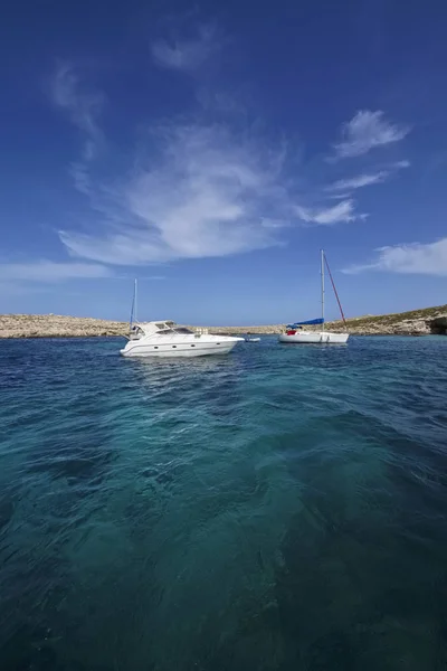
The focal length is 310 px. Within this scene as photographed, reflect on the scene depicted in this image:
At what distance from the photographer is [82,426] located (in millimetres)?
10812

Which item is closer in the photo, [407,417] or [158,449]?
[158,449]

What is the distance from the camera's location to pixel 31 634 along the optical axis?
3.51m

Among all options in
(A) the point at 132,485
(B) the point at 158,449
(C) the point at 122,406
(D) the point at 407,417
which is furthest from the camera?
(C) the point at 122,406

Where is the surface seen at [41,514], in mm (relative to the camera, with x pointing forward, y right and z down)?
(5820, -3387, 3346)

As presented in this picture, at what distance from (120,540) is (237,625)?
237 centimetres

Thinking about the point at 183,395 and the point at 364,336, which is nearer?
the point at 183,395

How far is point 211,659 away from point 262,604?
0.83m

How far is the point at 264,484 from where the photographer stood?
6.63 m

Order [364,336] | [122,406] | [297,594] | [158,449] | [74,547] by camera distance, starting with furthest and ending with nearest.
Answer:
[364,336] > [122,406] > [158,449] > [74,547] > [297,594]

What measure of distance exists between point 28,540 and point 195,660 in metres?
3.45

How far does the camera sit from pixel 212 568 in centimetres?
443

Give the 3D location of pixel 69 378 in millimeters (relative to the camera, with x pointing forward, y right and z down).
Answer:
(20906, -10295, 2883)

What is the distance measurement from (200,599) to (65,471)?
504 cm

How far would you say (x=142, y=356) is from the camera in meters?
30.8

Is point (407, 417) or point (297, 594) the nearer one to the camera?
point (297, 594)

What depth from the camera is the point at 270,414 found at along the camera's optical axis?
1166 cm

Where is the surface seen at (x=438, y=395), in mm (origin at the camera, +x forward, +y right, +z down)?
(14383, 9916, 2756)

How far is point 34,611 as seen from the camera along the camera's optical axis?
3.81 metres

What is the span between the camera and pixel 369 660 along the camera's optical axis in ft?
10.4

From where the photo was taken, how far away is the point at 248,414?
11.8m

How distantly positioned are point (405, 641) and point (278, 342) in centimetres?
5333

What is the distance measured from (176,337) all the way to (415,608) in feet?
88.4
